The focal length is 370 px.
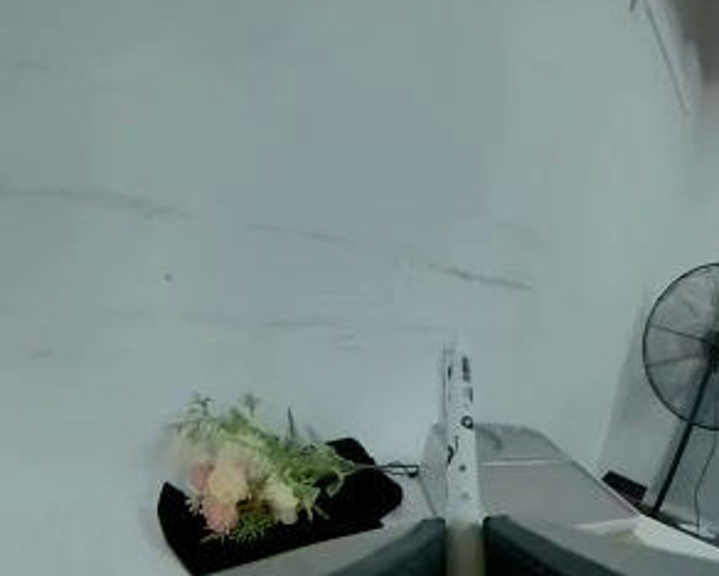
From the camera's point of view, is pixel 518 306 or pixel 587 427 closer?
pixel 518 306

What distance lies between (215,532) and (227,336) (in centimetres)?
20.7

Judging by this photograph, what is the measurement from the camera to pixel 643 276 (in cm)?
133.4

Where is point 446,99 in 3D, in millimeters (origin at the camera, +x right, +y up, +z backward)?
(122, 294, -543)

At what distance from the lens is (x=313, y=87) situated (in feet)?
1.414

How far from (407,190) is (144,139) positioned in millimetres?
334

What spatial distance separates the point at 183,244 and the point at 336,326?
21.5 cm

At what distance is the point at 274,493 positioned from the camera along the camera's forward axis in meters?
0.345

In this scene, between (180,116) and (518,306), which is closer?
(180,116)

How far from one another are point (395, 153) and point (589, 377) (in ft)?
3.671

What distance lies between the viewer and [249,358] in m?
0.444

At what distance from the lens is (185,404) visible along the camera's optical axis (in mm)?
406

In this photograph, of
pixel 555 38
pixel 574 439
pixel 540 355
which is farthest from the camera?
pixel 574 439

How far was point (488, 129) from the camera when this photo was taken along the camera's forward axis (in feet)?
1.989

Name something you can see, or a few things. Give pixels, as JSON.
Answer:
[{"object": "pen", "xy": [456, 439]}]

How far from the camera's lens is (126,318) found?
14.30 inches

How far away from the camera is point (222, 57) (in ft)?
1.216

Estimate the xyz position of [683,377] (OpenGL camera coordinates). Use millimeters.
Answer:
(1552, -406, -1329)
